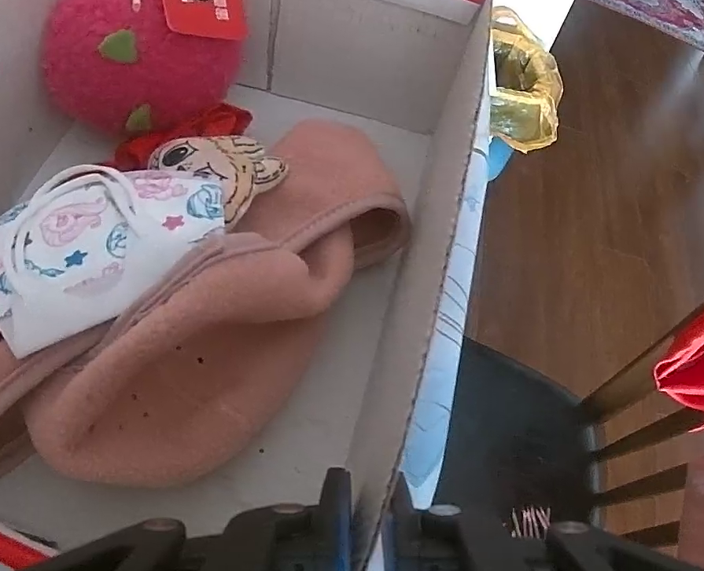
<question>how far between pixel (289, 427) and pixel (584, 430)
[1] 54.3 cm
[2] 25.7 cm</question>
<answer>1</answer>
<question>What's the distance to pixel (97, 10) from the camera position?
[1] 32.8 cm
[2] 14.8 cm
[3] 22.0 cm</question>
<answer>3</answer>
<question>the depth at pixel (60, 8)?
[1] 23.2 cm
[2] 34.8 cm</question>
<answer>1</answer>
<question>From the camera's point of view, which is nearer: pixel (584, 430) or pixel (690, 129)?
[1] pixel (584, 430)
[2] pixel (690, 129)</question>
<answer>1</answer>
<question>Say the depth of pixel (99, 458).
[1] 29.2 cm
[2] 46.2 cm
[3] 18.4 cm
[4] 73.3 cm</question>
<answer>3</answer>
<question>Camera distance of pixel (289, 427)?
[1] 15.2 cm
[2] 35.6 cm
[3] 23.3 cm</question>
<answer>3</answer>
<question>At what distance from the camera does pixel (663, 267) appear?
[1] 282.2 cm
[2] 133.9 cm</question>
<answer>2</answer>
